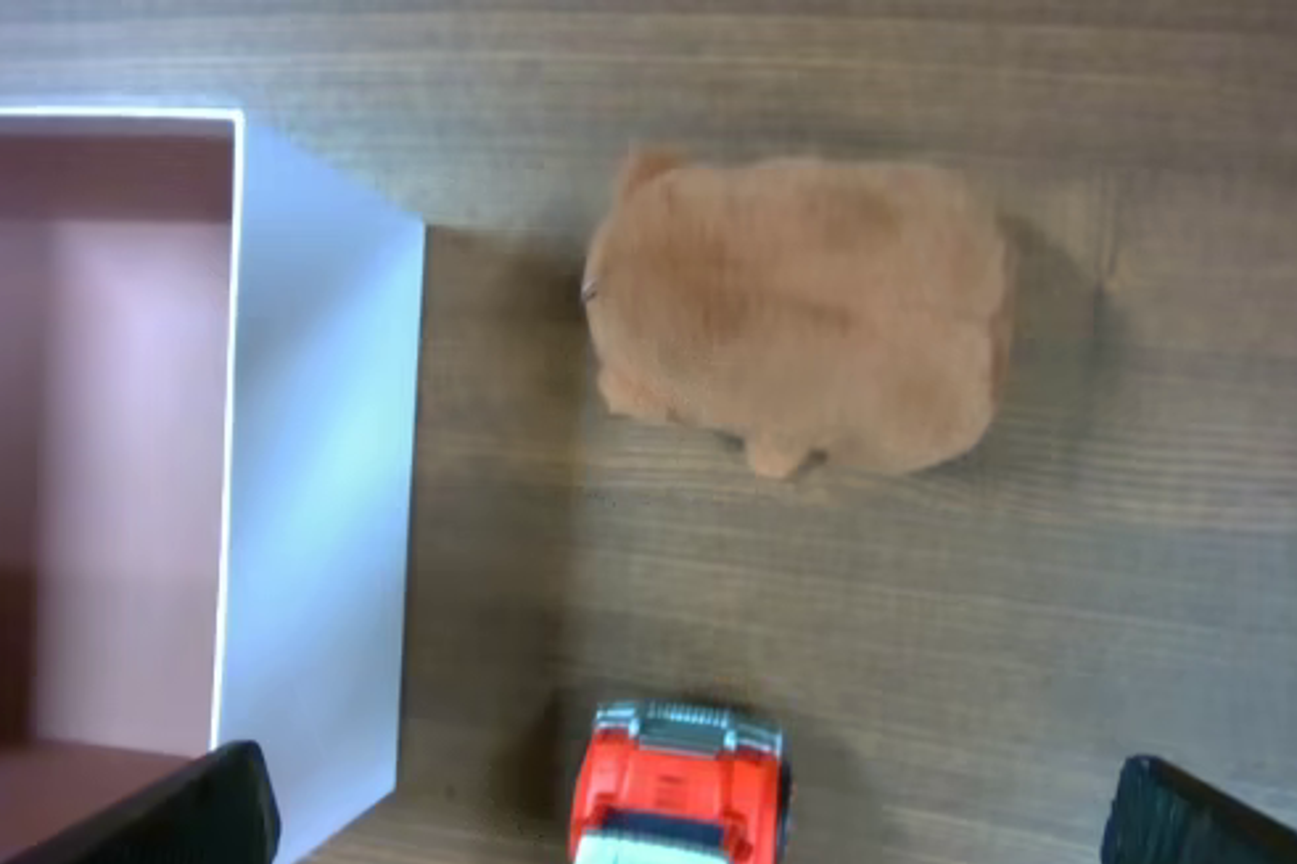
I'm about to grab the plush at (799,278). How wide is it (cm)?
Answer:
10.1 cm or so.
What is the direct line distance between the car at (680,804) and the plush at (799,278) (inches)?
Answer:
It comes to 5.4 in.
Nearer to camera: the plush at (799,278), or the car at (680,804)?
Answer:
The plush is nearer.
